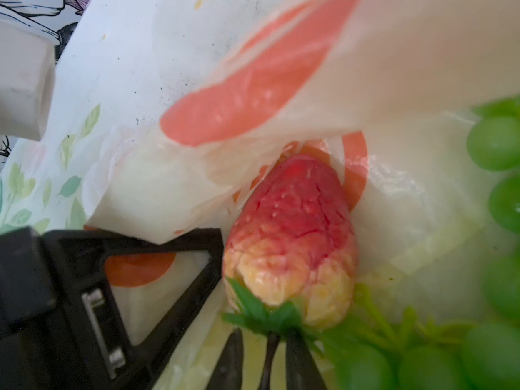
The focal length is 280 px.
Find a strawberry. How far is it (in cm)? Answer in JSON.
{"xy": [289, 268], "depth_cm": 9.2}
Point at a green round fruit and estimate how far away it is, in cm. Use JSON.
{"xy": [508, 364], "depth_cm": 6.7}
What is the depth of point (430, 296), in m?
0.106
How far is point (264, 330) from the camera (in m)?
0.095
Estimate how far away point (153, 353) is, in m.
0.103
